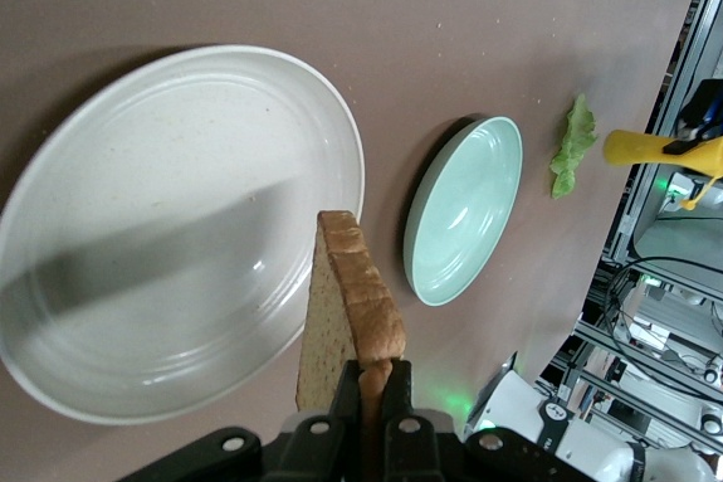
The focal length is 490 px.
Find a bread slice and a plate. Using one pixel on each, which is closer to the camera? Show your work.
Bread slice: pixel (353, 321), depth ≈ 15.8 cm
Plate: pixel (157, 224), depth ≈ 23.6 cm
Comparison: 15.8 < 23.6
Closer: bread slice
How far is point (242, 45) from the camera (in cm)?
23.0
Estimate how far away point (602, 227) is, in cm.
136.7
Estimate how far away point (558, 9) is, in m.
0.561
